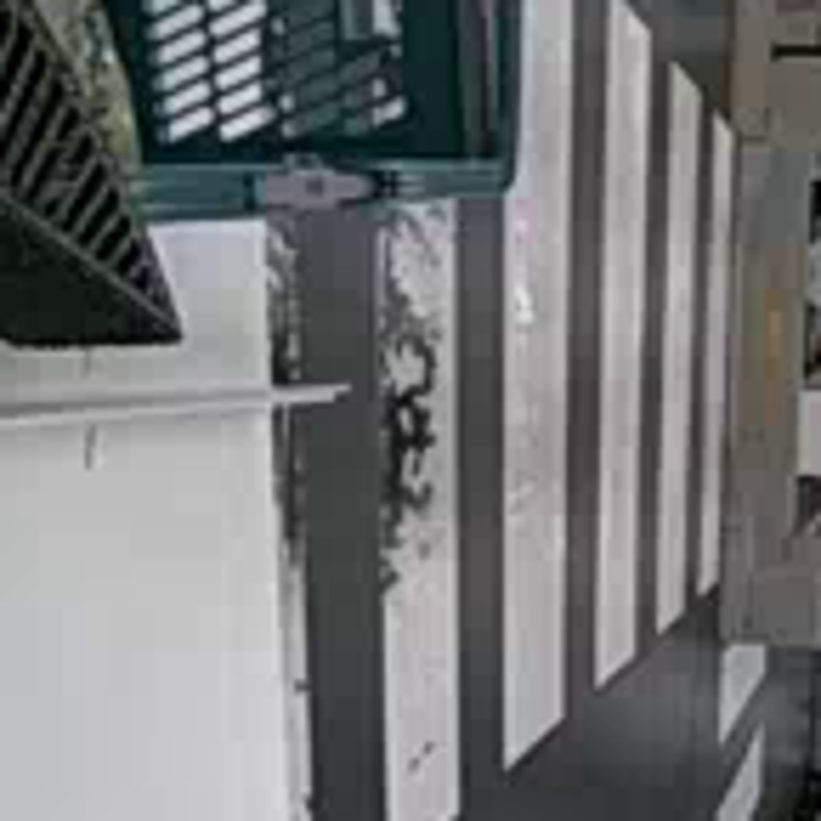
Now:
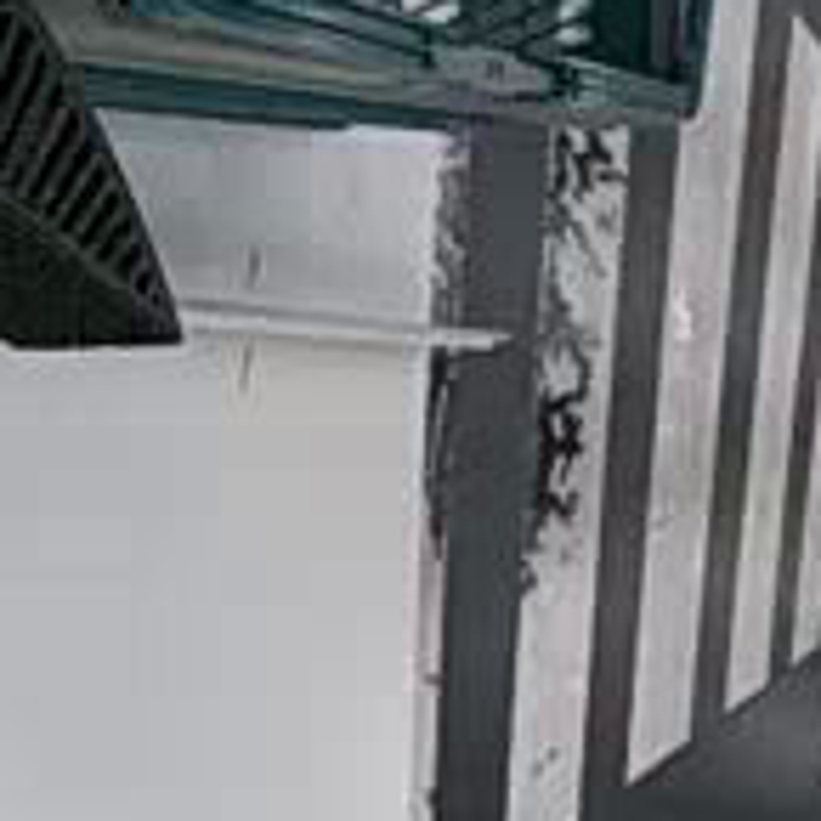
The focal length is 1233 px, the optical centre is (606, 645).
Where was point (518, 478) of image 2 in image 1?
[370, 475]
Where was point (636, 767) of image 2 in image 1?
[513, 750]
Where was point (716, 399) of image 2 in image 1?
[562, 379]
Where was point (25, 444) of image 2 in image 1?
out of view
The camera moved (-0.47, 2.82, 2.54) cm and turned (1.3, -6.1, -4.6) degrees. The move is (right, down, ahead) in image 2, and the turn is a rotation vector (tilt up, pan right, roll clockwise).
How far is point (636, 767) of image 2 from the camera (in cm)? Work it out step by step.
In image 1: (513, 750)
Lens distortion: small
Without the rotation = (513, 750) rotated by (-1.3, 6.1, 4.6) degrees = (635, 775)
Parallax in y = 775 - 767 = 8 px, too small to triangulate
Depth ~ 340.9 cm
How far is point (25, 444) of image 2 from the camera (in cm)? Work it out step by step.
In image 1: out of view, so can't triangulate
Depth ~ 38.4 cm
